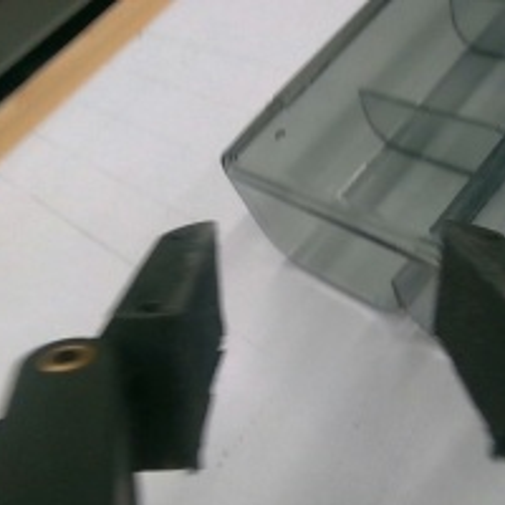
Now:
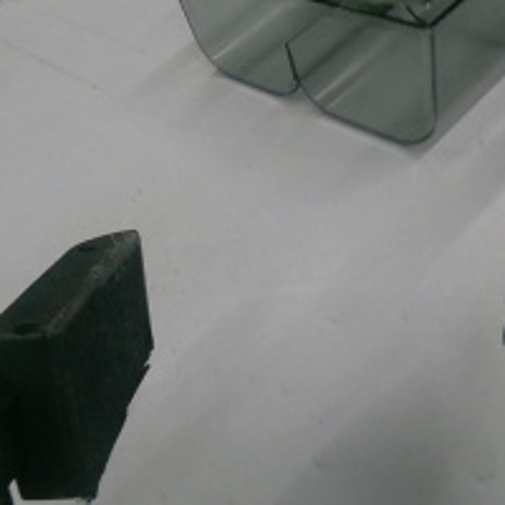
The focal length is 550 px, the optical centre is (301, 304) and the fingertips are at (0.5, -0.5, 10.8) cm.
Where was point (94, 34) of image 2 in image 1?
[134, 189]
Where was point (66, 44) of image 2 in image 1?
[104, 204]
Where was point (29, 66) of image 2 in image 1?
[67, 237]
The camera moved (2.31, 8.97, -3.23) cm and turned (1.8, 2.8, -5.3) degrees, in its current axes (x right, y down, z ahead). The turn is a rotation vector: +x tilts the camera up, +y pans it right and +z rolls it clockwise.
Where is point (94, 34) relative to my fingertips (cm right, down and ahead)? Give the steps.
In image 1: (134, 189)
Lens distortion: small
Without the rotation = (134, 189) rotated by (-1.8, -2.8, 5.3) degrees = (116, 189)
Shift in y = 189 - 34 = 155 px
Pixels from centre = 189 - 304 = -115 px
Depth = (focal length * move down - pixels from centre * move ahead) / shift = (550 * 8.97 - (-115) * (-3.23)) / 155 = (4933.5 - 371.45) / 155 = 4562.05 / 155 = 29.4 cm
Right of the camera ~ -11.2 cm
Down from the camera ~ -14.6 cm
Offset = (right, down, depth) - fingertips = (-11.2, -14.6, 29.4) - (0.5, -0.5, 10.8) = (-11.7, -14.1, 18.6) cm
Would the fingertips close on that exact spot? no
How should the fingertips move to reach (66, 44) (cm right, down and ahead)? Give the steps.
In image 1: (104, 204)
Lens distortion: small
Without the rotation = (104, 204) rotated by (-1.8, -2.8, 5.3) degrees = (84, 201)
Shift in y = 201 - 44 = 157 px
Pixels from centre = 201 - 304 = -103 px
Depth = (focal length * move down - pixels from centre * move ahead) / shift = (550 * 8.97 - (-103) * (-3.23)) / 157 = (4933.5 - 332.69) / 157 = 4600.81 / 157 = 29.3 cm
Right of the camera ~ -12.6 cm
Down from the camera ~ -14.0 cm
Offset = (right, down, depth) - fingertips = (-12.6, -14.0, 29.3) - (0.5, -0.5, 10.8) = (-13.1, -13.5, 18.5) cm
Would the fingertips close on that exact spot? no
